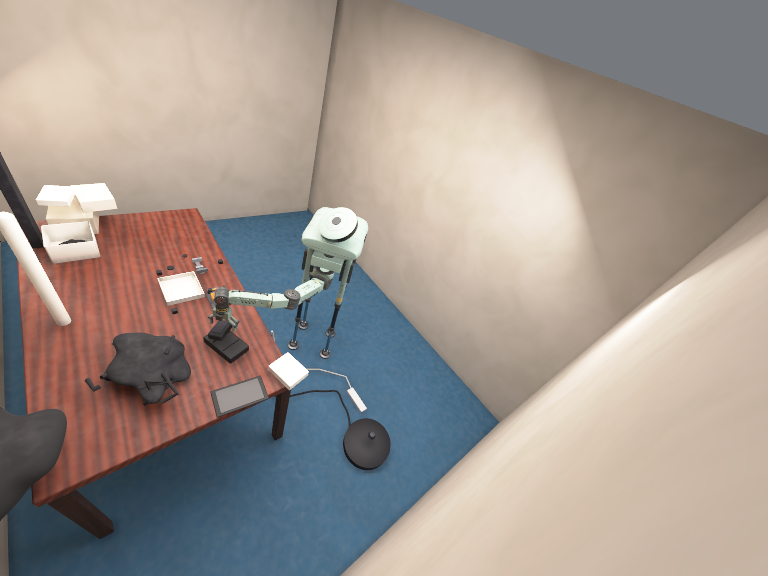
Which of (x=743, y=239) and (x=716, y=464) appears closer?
(x=716, y=464)

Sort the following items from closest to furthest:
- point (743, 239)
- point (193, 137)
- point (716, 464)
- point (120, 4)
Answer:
1. point (716, 464)
2. point (743, 239)
3. point (120, 4)
4. point (193, 137)

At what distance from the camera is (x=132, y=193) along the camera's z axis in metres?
3.094

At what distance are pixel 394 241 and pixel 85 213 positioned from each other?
2.449 m

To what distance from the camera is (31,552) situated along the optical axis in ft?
5.062

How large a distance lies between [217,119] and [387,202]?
187.9cm

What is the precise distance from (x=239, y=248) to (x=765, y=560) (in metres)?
3.921

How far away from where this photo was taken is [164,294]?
1.892 meters

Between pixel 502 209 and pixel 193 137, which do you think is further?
pixel 193 137

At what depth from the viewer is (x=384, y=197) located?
10.810ft

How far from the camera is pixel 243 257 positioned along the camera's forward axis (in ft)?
11.387

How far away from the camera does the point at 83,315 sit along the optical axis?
168.9 centimetres

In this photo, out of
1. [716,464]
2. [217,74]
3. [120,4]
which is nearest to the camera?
[716,464]

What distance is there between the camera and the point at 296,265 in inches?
142.75

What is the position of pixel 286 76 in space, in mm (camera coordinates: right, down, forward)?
(-1010, -2191, 3227)

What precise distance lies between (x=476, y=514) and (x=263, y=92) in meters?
3.848

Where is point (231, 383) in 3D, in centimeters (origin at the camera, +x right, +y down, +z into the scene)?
(-80.9, 50.7, 165.3)

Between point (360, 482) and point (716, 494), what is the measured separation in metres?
2.413

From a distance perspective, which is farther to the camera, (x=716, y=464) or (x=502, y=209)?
(x=502, y=209)

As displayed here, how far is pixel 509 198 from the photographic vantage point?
228.4 centimetres

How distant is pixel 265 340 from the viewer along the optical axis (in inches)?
74.80

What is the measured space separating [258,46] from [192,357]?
2.913m

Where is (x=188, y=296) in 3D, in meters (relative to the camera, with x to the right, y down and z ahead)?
(-1.235, 0.054, 1.968)
